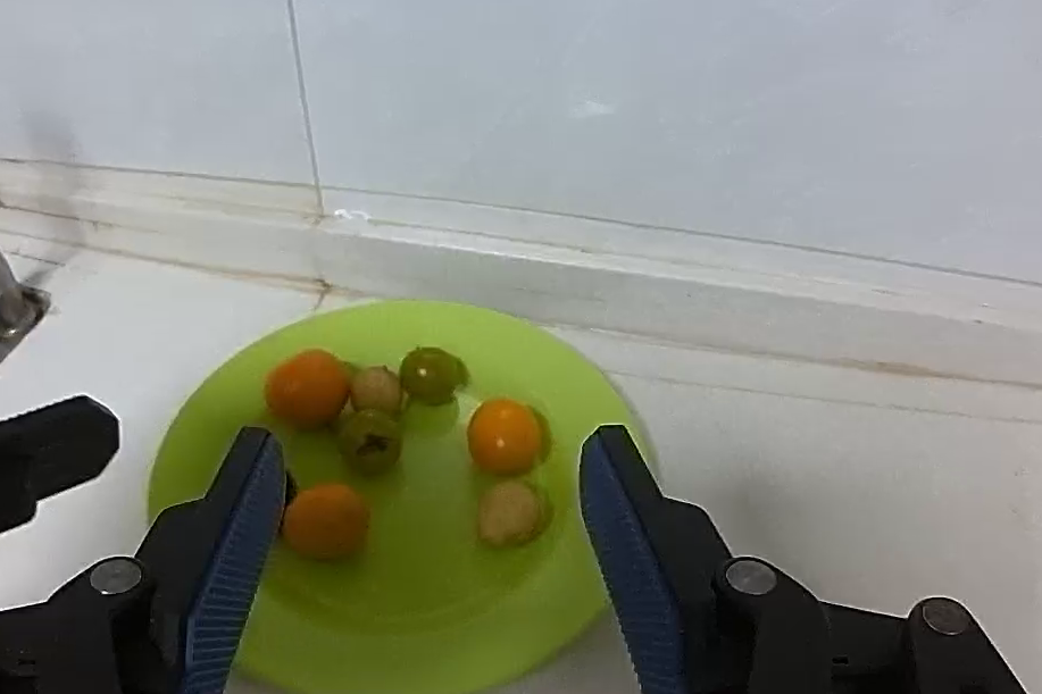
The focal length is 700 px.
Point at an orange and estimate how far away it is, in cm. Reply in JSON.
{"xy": [507, 437], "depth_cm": 28.6}
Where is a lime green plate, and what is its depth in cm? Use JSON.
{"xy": [431, 617], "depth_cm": 24.4}
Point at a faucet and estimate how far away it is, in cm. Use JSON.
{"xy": [1, 294], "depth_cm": 40.9}
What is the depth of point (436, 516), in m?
0.285
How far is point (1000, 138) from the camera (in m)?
0.254
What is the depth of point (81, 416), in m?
0.113
